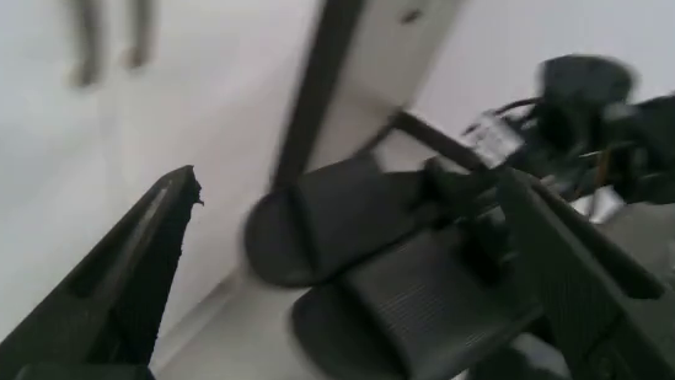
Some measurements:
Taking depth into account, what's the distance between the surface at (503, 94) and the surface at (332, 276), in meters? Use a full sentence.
The segment joining the surface at (503, 94) and the surface at (332, 276) has a length of 1.071 meters.
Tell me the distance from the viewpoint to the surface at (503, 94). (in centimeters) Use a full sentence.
The distance between the lens and the surface at (503, 94) is 120.0 centimeters.
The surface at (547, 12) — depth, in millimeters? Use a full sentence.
The z-distance from the camera to the surface at (547, 12) is 1052 millimeters.
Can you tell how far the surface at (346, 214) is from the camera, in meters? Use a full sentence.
In this image, the depth of the surface at (346, 214) is roughly 0.332 meters.
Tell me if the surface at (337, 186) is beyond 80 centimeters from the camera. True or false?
False
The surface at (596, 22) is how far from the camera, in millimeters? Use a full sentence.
In this image, the depth of the surface at (596, 22) is roughly 1028 millimeters.
